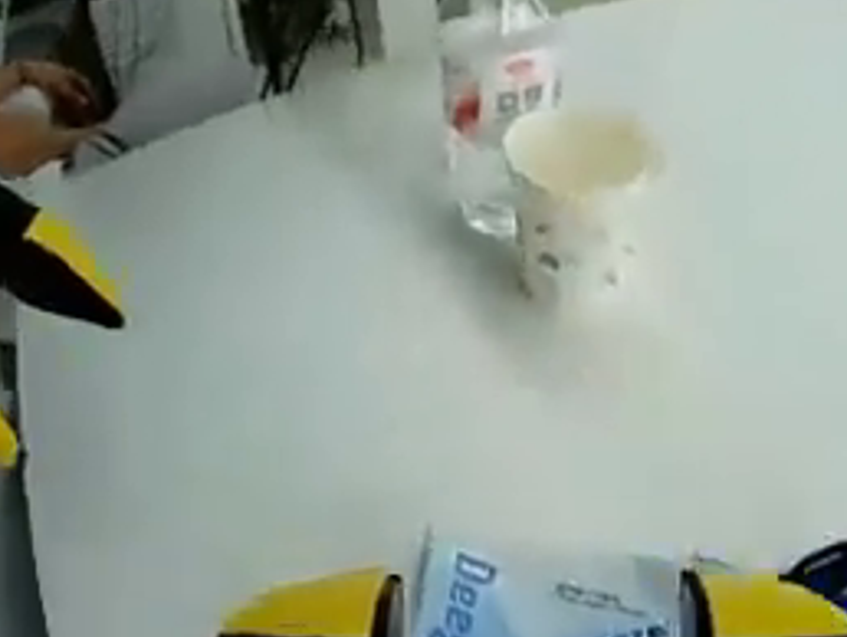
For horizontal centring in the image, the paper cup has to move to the left.
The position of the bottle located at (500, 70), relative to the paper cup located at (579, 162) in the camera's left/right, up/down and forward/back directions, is 3.7 cm to the left, 4.1 cm up and 1.4 cm back.
